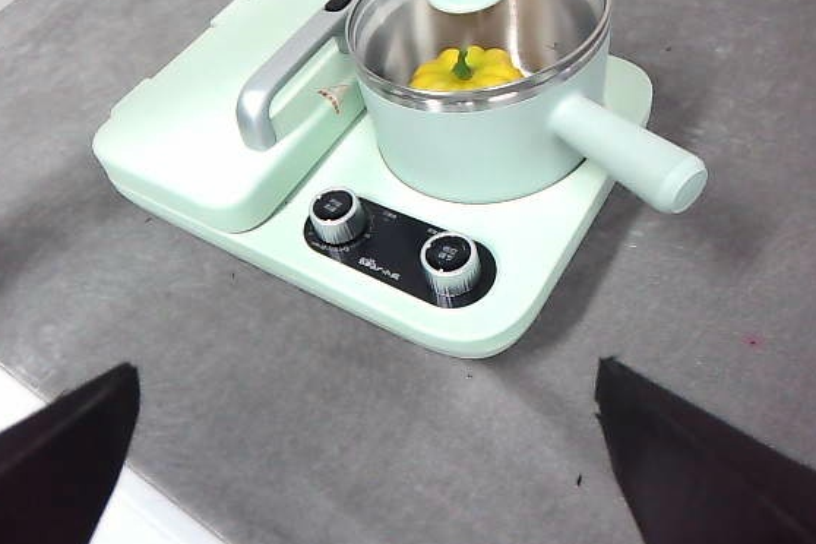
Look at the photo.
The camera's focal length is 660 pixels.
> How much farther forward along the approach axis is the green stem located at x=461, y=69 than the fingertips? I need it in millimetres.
322 millimetres
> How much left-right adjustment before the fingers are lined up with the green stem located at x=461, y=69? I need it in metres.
Right 0.060 metres
